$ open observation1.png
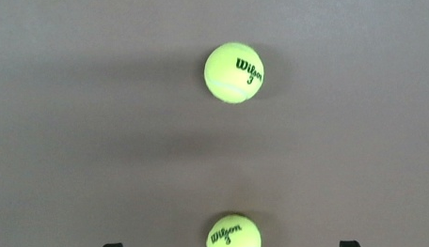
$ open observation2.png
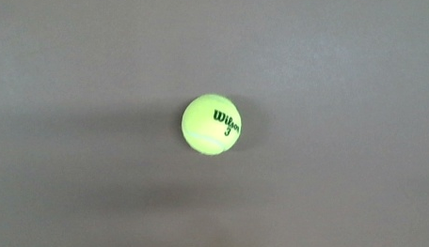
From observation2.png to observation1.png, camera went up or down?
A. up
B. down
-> B. down
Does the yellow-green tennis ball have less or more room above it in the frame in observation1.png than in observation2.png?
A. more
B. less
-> B. less
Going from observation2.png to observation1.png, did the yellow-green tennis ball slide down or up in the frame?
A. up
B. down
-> A. up
